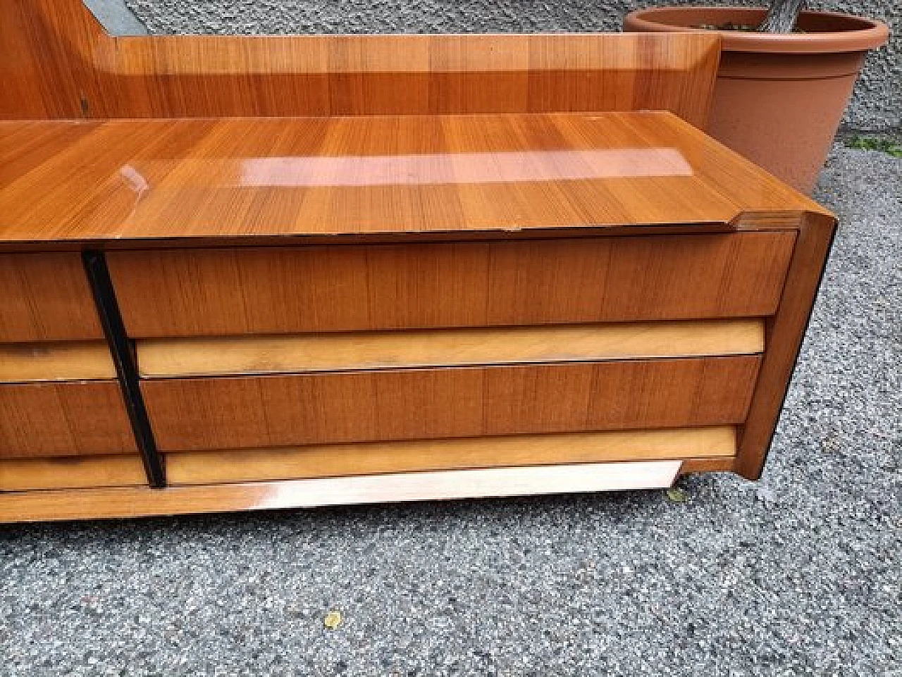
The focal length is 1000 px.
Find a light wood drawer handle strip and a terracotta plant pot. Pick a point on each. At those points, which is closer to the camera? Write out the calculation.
Light wood drawer handle strip: at (445, 346), depth ≈ 113.3 cm
Terracotta plant pot: at (776, 81), depth ≈ 185.1 cm
Compare the depths: 113.3 < 185.1
Answer: light wood drawer handle strip
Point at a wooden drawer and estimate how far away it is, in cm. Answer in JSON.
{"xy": [449, 286], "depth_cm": 108.5}
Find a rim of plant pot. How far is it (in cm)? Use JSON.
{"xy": [751, 41], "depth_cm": 177.7}
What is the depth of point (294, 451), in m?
1.196
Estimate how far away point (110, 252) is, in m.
1.032
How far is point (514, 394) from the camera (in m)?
1.165
